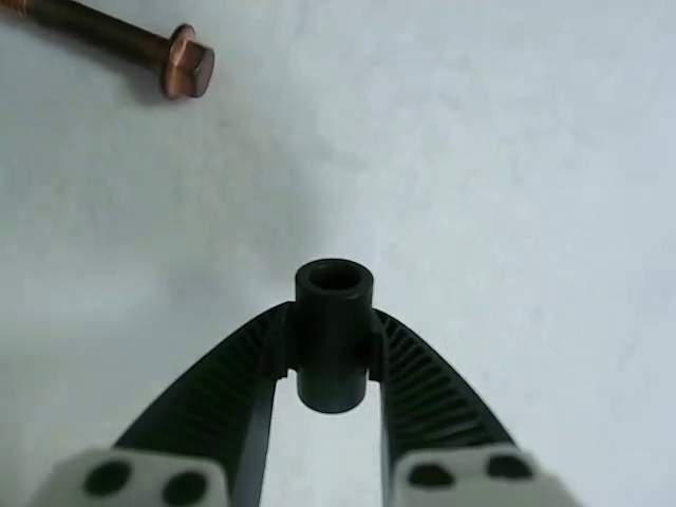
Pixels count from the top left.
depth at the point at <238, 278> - 14.9 centimeters
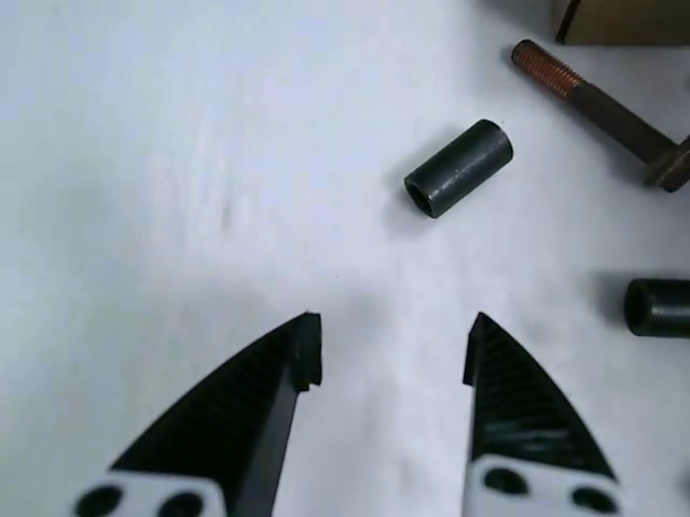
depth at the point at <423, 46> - 19.8 centimeters
